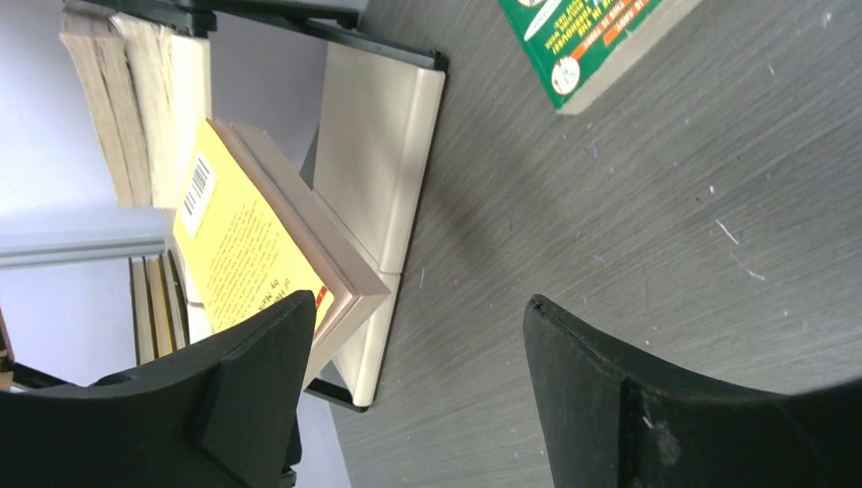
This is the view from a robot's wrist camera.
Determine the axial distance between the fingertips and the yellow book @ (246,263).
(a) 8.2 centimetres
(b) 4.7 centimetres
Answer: a
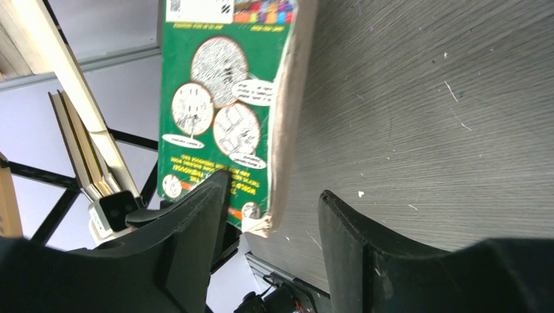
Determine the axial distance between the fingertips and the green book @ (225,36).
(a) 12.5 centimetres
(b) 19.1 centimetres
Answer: a
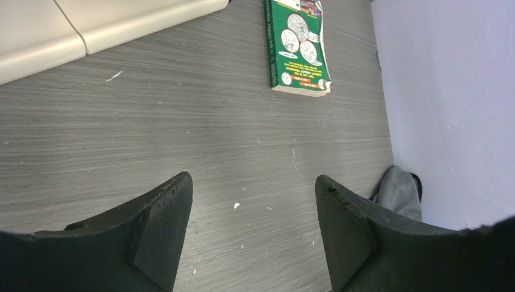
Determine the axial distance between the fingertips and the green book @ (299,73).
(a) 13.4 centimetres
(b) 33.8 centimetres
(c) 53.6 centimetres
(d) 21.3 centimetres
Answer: b
